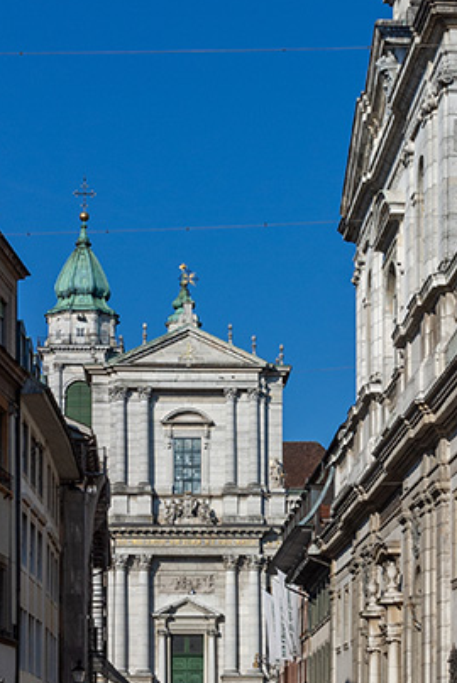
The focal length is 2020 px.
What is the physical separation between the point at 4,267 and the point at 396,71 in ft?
35.8

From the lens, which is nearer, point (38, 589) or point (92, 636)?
point (38, 589)

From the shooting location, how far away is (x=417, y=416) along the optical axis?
140 ft

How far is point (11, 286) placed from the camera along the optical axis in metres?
46.8

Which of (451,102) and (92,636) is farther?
(92,636)

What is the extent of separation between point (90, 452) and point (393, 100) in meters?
24.0

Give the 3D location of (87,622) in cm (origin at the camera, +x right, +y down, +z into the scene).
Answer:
(-443, 883, 6312)

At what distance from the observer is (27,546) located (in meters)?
50.2

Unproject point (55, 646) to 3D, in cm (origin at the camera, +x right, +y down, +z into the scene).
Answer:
(-502, 883, 5821)

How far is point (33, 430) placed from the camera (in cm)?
5209

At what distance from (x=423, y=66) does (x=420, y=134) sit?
1.68m

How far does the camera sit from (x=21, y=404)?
48076 millimetres

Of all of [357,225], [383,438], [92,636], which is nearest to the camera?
[383,438]

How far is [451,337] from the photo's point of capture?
40.7 metres

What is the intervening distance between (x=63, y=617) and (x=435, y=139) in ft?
77.6

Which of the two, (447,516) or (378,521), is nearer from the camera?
(447,516)

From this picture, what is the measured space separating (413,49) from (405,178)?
4717mm

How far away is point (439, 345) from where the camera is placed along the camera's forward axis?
137 feet

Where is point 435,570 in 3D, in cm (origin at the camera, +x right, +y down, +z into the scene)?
(434, 480, 4208)

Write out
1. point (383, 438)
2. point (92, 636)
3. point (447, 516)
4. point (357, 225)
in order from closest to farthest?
point (447, 516) → point (383, 438) → point (357, 225) → point (92, 636)

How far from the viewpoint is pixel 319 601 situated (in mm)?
75759

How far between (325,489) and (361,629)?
49.1 feet

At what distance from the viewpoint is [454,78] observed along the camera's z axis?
4171cm
